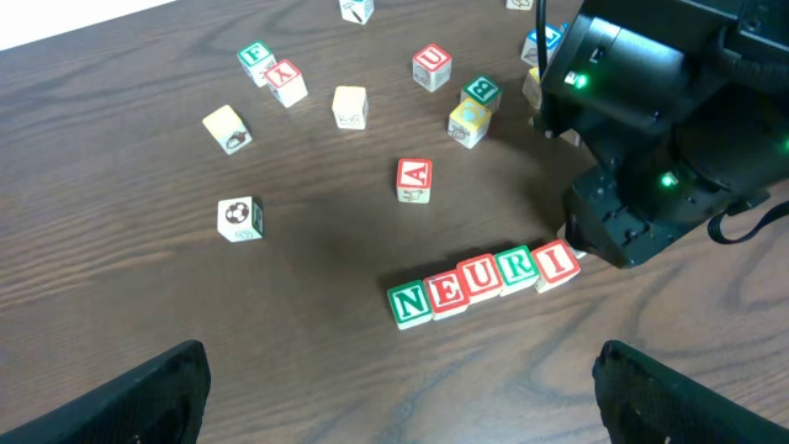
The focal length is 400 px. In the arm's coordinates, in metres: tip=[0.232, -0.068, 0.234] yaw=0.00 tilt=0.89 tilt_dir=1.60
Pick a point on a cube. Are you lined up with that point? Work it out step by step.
Cube: at (239, 213)
Spot straight below the gripper: (406, 393)
Gap right in the picture ≈ -0.145 m
Gap up in the picture ≈ 0.143 m
Picture right, in the arm's axes = (cos(yaw), sin(yaw)) = (cos(0.00), sin(0.00)) = (1.000, 0.000)
Picture up, in the arm's axes = (-sin(yaw), cos(yaw)) = (0.000, 1.000)
Move = gap right × picture right + gap up × picture up = -0.145 × (1.000, 0.000) + 0.143 × (0.000, 1.000) = (-0.145, 0.143) m
Goal = tip + move = (0.232, -0.068) + (-0.145, 0.143) = (0.087, 0.075) m
Length of the move = √((-0.145)² + 0.143²) = 0.204 m
Lined up (within 0.02 m)? 0.204 ≥ 0.02, so no
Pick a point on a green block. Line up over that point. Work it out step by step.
Green block: at (412, 308)
Spot straight below the gripper: (406, 393)
Gap right in the picture ≈ 0.005 m
Gap up in the picture ≈ 0.061 m
Picture right, in the arm's axes = (cos(yaw), sin(yaw)) = (cos(0.00), sin(0.00)) = (1.000, 0.000)
Picture up, in the arm's axes = (-sin(yaw), cos(yaw)) = (0.000, 1.000)
Move = gap right × picture right + gap up × picture up = 0.005 × (1.000, 0.000) + 0.061 × (0.000, 1.000) = (0.005, 0.061) m
Goal = tip + move = (0.232, -0.068) + (0.005, 0.061) = (0.237, -0.007) m
Length of the move = √(0.005² + 0.061²) = 0.061 m
Already lined up (within 0.02 m)? 0.061 ≥ 0.02, so no
